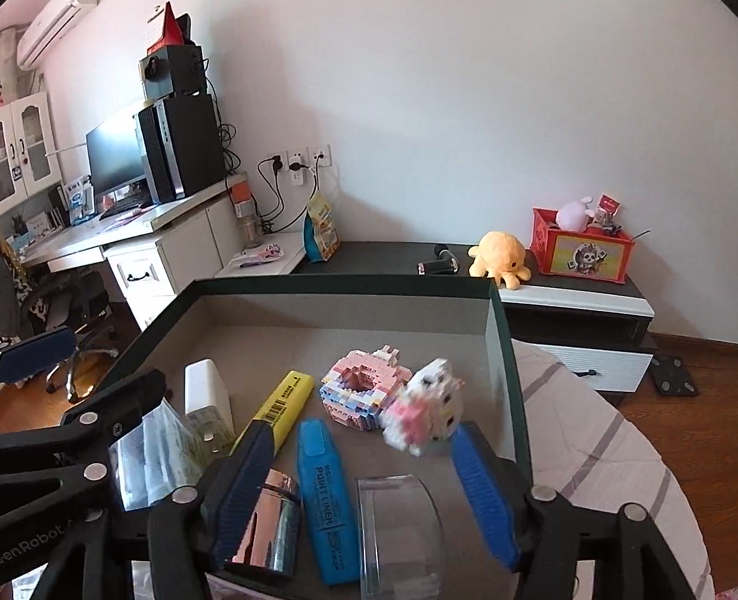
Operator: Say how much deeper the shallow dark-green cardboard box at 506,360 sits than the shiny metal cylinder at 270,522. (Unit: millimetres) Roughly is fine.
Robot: 69 mm behind.
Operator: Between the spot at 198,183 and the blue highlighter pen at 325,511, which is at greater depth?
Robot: The spot at 198,183 is the farther one.
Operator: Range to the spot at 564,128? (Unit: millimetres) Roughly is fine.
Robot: I'd say 934 mm.
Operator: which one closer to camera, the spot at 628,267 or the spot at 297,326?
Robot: The nearer one is the spot at 297,326.
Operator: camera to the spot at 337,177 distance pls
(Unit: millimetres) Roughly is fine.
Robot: Its depth is about 1221 mm.
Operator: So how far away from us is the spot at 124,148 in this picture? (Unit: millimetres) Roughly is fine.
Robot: That's 1122 mm.
